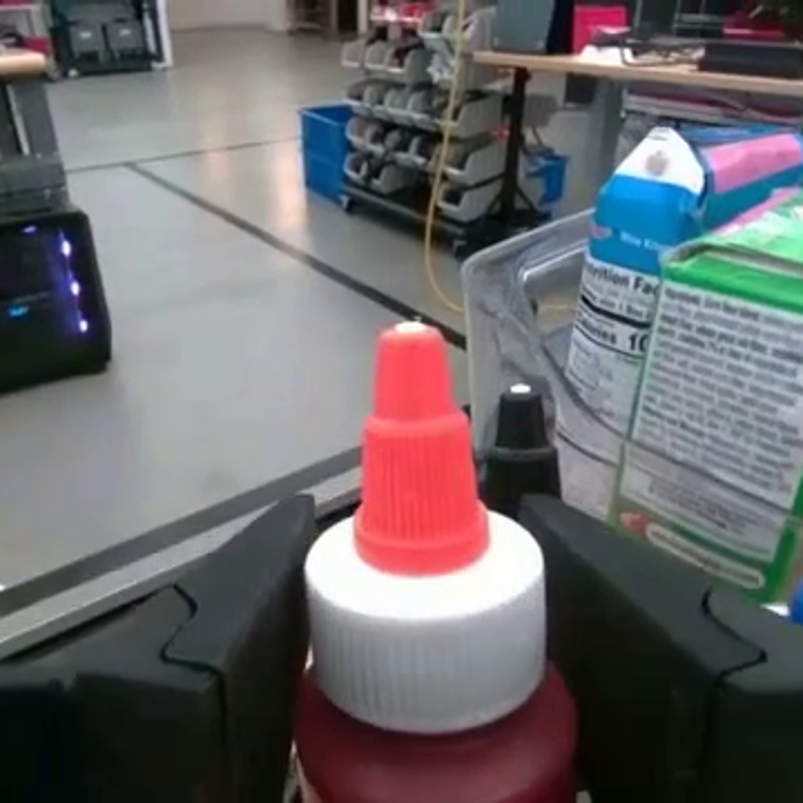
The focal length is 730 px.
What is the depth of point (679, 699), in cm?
6.4
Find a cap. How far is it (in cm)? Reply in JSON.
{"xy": [415, 456], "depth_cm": 7.7}
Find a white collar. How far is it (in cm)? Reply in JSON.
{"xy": [422, 601], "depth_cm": 7.5}
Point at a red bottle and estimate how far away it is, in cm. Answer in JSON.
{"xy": [422, 668], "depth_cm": 7.4}
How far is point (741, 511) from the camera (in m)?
0.158
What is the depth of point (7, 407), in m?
2.012
